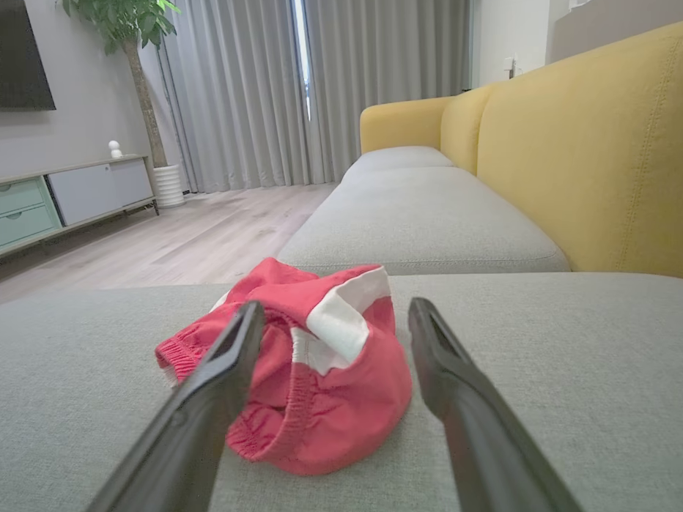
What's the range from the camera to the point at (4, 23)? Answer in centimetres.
208.2 cm

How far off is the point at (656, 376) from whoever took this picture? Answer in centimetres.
26.5 cm

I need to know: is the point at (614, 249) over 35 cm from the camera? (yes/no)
yes

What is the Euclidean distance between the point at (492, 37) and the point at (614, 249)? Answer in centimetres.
251.8 cm

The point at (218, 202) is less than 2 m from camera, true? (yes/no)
no

